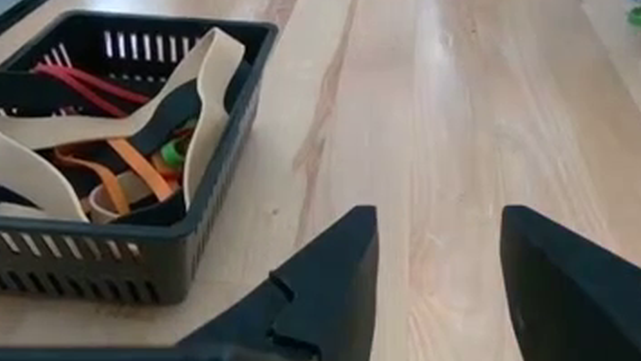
### Is the camera closer to point x=618, y=58 than to point x=414, y=172?
no

### Judging by depth only, is point x=176, y=20 nearer to the viewer than point x=376, y=92?
yes

### please estimate depth for point x=443, y=130
Use inches.
12.9 inches

### Now find how far point x=443, y=130 is from point x=49, y=53. Use inches.
8.2 inches

